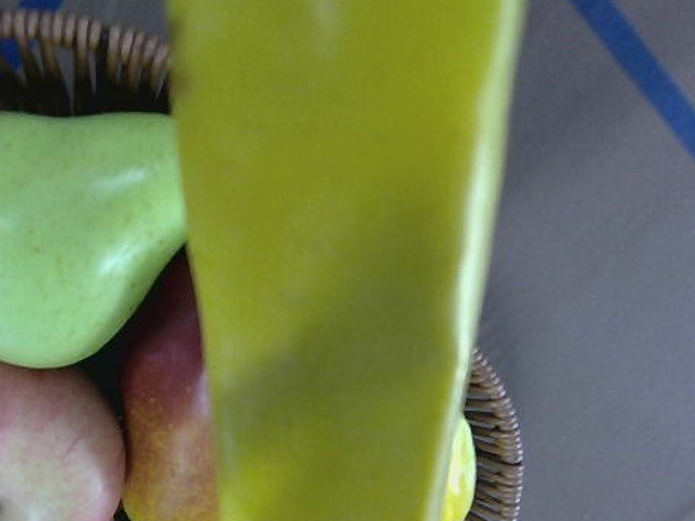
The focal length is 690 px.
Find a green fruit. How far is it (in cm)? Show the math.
Pixel: (33, 226)
Edges: (35, 115), (35, 366)
Span in pixels = 366 - 115 = 251 px
Actual span ≈ 6.8 cm
Distance = focal length × actual span / span in pixels = 690 × 6.8 / 251 = 18.7 cm
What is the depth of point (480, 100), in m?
0.143
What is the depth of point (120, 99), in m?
0.203
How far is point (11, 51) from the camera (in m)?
0.191
